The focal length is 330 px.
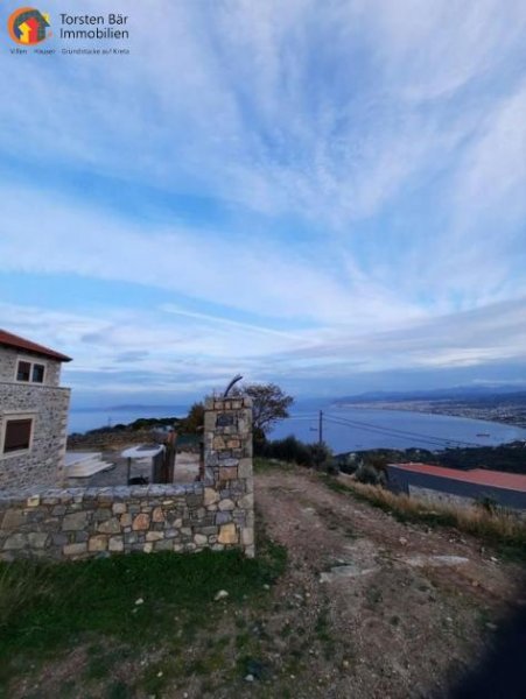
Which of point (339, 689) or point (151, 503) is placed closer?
point (339, 689)

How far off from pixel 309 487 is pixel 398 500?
2.93 m

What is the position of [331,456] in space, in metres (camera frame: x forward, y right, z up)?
(18.09, 3.74, -5.81)

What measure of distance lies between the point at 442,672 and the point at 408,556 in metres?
2.67

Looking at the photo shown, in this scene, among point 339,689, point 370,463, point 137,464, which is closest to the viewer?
point 339,689

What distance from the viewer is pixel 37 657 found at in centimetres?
343

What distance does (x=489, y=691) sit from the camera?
10.2ft

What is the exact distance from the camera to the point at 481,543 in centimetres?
642

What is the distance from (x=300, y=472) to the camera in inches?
505

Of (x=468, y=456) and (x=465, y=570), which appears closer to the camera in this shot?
(x=465, y=570)

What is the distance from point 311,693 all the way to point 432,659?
1391 millimetres

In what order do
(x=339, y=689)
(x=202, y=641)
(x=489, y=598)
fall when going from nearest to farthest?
(x=339, y=689) < (x=202, y=641) < (x=489, y=598)

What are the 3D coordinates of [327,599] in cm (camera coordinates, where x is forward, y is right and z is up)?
(454, 88, -342)

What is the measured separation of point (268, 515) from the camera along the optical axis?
7.80 meters

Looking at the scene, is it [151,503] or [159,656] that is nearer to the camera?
[159,656]

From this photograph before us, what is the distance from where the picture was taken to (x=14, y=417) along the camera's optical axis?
37.2 feet

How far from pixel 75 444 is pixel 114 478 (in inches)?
413

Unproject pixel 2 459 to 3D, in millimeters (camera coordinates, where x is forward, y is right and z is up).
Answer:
(10867, -8498, -3601)

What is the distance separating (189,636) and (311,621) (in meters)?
1.47

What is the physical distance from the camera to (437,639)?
12.4 feet

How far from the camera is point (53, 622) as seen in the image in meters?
3.90

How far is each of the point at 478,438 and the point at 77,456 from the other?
42.0 meters

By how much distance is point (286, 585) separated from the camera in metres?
4.88
